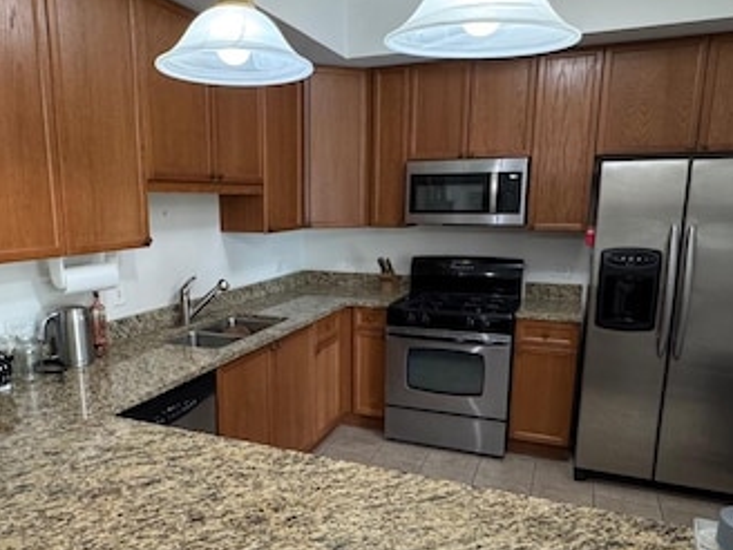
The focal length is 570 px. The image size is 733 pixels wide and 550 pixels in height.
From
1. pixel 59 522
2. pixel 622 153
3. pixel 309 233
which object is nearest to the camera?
pixel 59 522

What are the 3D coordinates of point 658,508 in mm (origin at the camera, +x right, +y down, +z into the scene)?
(1471, 1215, 3007)

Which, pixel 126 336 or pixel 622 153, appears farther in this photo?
pixel 622 153

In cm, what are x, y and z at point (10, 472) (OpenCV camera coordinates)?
(-87, 48, 129)

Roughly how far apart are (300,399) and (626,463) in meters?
1.79

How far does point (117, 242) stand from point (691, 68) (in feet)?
9.67

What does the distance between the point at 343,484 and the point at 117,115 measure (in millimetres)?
1610

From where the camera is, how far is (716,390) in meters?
2.97

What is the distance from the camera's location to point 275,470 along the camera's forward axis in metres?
1.35

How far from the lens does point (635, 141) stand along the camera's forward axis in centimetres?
330

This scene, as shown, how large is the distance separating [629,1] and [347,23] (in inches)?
56.9

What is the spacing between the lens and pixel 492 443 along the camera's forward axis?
346cm

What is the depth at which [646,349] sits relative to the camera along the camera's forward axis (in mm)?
3040

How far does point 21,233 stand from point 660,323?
112 inches

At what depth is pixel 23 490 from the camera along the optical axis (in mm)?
1207

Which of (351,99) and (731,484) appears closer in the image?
(731,484)

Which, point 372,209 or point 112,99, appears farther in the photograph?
point 372,209

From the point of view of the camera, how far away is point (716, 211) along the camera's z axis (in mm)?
2861

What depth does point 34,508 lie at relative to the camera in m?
1.13

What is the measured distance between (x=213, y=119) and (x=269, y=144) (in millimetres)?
517

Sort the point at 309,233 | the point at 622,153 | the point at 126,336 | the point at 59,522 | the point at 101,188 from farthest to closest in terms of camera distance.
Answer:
the point at 309,233
the point at 622,153
the point at 126,336
the point at 101,188
the point at 59,522

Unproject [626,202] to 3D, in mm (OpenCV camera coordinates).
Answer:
(1248, -336, 2985)

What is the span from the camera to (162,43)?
2359 mm
